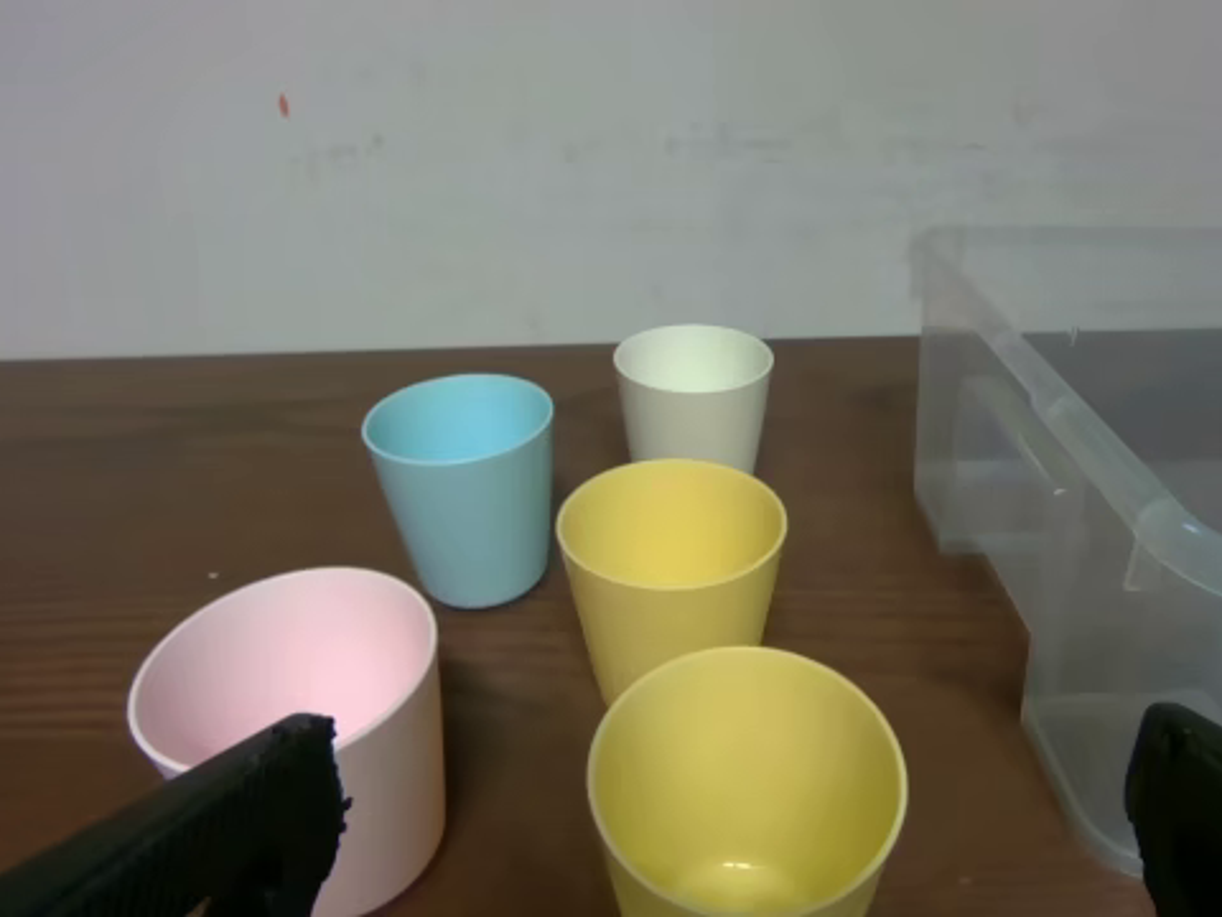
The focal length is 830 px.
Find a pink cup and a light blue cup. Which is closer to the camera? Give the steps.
Pink cup: at (314, 640), depth ≈ 25.8 cm
Light blue cup: at (454, 434), depth ≈ 36.3 cm
Depths: 25.8 < 36.3
Answer: pink cup
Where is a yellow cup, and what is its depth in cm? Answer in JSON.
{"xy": [670, 526], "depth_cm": 31.8}
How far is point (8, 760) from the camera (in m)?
0.288
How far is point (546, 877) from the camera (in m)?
0.255
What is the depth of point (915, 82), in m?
0.525
